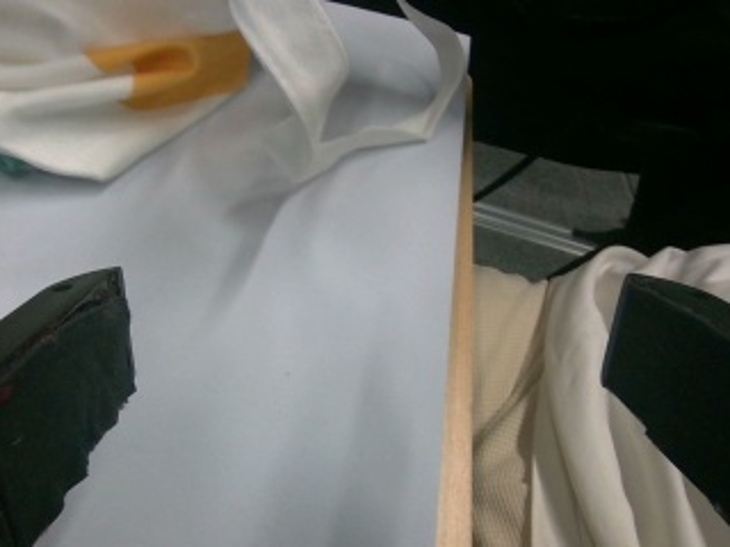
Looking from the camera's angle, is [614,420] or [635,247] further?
[635,247]

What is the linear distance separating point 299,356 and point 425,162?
0.512ft

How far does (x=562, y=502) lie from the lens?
215 mm

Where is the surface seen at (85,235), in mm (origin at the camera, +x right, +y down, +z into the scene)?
(-120, -16, 202)

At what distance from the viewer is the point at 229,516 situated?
145mm

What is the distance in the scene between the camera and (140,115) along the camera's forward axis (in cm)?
23.1

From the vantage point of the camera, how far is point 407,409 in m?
0.184

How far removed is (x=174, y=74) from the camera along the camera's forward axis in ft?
0.742

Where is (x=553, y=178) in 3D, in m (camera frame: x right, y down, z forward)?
(0.547, -0.278, 1.503)

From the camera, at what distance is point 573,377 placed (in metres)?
0.245

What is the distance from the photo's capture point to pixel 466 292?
0.765ft

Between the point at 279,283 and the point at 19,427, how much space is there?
151 mm

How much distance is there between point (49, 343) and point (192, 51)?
0.203 meters

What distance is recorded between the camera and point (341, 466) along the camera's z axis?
0.537ft

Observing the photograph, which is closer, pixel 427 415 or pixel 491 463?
pixel 427 415

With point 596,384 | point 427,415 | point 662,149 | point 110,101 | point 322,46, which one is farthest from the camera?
point 662,149

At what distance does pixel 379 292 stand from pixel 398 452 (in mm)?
71

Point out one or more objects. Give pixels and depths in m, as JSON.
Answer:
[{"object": "loose tote strap", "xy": [372, 135], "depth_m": 0.284}]
